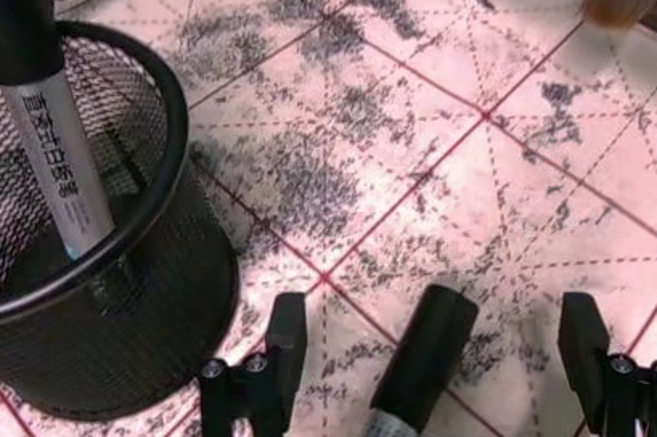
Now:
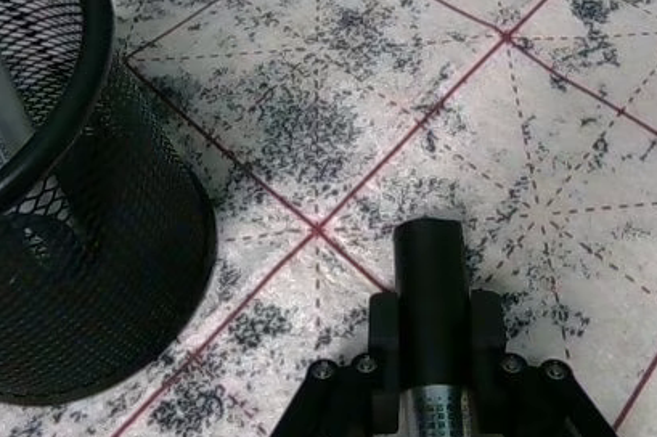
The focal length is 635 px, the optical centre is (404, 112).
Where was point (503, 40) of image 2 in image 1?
[483, 118]
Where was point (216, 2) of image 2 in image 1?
[239, 77]
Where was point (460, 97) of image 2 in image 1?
[446, 166]
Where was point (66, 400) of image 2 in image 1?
[112, 417]
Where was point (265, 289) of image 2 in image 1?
hidden
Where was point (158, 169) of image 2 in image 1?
[204, 226]
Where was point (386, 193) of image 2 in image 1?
[382, 247]
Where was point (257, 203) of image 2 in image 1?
[274, 253]
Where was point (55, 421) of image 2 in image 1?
[103, 435]
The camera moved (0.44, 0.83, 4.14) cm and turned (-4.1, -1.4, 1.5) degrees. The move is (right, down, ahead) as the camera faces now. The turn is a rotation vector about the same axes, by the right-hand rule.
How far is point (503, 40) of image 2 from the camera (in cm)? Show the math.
Same point in image 1: (483, 118)
Lens distortion: small
Without the rotation = (483, 118) rotated by (4.1, 1.4, -1.5) degrees = (499, 70)
Disparity in y = 70 − 40 = 30 px
Pixels from centre = 70 − 112 = -42 px
Depth = (focal length × move down − pixels from centre × move ahead) / disparity = (635 × 0.83 − (-42) × 4.14) / 30 = (527.05 − (-173.88)) / 30 = 700.93 / 30 = 23.4 cm
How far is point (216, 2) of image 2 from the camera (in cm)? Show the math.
Same point in image 1: (239, 77)
Lens distortion: small
Without the rotation = (239, 77) rotated by (4.1, 1.4, -1.5) degrees = (253, 36)
Disparity in x = 253 − 216 = 37 px
Pixels from centre = 253 − 404 = -151 px
Depth = (focal length × move right − pixels from centre × move ahead) / disparity = (635 × 0.44 − (-151) × 4.14) / 37 = (279.4 − (-625.14)) / 37 = 904.54 / 37 = 24.4 cm
